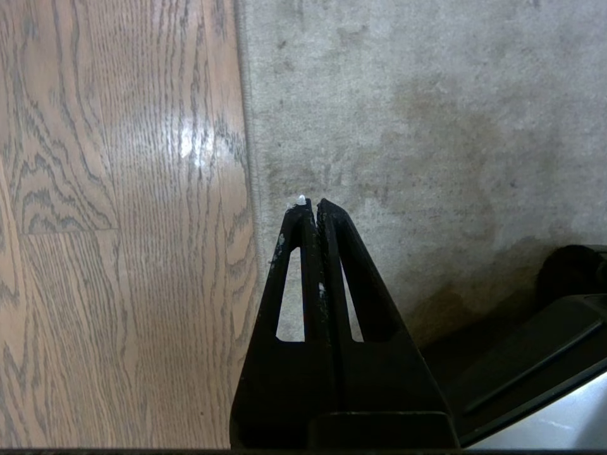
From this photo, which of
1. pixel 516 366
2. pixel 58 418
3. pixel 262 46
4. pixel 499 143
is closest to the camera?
pixel 516 366

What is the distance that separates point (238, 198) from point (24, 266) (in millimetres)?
279

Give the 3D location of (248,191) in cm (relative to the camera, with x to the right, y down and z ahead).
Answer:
(-6.3, -4.1, 48.0)

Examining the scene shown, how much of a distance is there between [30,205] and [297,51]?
35.4cm

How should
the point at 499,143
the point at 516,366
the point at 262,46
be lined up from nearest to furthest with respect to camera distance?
the point at 516,366 < the point at 262,46 < the point at 499,143

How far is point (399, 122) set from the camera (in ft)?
1.530

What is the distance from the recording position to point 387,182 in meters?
0.481

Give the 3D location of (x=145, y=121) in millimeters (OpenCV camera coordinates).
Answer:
(-175, -118, 455)

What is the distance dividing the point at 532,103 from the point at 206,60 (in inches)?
14.02

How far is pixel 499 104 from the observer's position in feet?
1.532

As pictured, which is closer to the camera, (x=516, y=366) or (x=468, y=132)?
(x=516, y=366)

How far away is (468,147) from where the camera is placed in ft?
1.562

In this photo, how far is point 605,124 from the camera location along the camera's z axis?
477mm

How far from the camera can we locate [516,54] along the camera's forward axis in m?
0.456

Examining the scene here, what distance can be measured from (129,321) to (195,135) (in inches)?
9.69

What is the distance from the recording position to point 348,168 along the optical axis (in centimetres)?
47.5

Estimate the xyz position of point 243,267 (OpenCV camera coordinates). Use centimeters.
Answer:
(-7.3, 4.8, 50.0)

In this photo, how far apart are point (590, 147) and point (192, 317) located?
19.67 inches

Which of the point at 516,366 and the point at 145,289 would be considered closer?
the point at 516,366

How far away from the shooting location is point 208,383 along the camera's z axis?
0.537 m

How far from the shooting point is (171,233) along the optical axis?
486 millimetres

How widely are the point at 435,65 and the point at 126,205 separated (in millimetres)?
376

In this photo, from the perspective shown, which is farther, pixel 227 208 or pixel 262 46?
pixel 227 208
